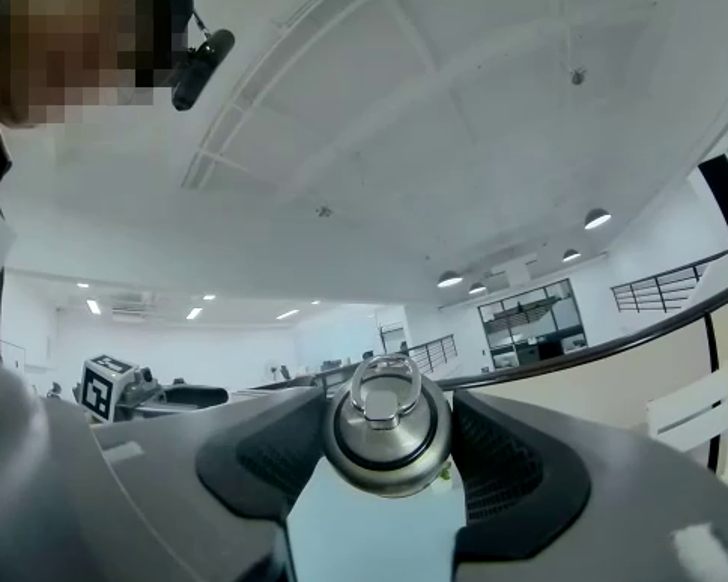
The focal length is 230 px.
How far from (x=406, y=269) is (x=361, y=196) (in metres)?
2.53

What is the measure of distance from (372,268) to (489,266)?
12.555 ft

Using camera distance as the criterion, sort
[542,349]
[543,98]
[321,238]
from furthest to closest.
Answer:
[542,349] > [321,238] > [543,98]

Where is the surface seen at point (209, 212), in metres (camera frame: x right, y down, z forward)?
(-1.955, -0.950, 2.514)

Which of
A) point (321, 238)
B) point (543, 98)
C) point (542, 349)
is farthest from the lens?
point (542, 349)

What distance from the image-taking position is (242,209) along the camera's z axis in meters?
2.80

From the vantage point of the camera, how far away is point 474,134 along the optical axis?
242.4cm

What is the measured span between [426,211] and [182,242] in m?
3.79

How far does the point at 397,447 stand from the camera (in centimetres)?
9.1

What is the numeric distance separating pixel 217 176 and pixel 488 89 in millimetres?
3360

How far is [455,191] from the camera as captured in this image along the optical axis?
347.1cm

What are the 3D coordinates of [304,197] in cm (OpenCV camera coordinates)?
(-87.6, -133.2, 309.8)

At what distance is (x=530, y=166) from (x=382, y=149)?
2599 mm

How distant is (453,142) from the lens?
2.55 meters

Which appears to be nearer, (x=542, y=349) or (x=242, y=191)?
(x=242, y=191)

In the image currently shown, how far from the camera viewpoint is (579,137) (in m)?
2.19

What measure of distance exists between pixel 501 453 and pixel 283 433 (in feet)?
0.28

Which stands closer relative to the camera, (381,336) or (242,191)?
(242,191)

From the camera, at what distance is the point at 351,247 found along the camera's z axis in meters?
4.18

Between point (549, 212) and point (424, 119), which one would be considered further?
point (549, 212)

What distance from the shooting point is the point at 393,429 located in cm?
9.6

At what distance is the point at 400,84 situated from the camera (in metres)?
1.79

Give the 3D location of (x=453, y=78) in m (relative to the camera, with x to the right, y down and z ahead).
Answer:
(0.873, -2.229, 1.693)
